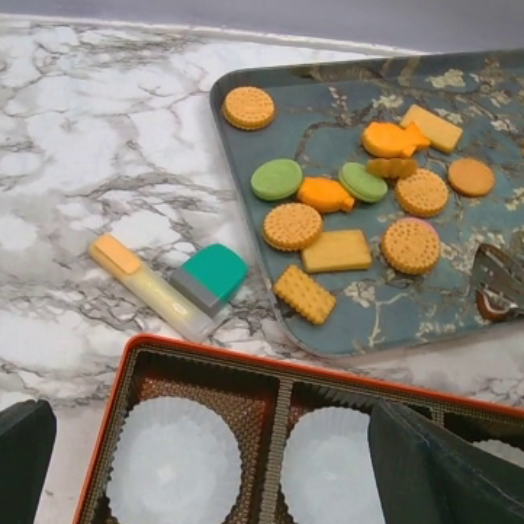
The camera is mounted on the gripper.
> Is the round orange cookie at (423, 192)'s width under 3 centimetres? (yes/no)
no
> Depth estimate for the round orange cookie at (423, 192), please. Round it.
50 centimetres
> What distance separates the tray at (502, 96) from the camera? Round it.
59 centimetres
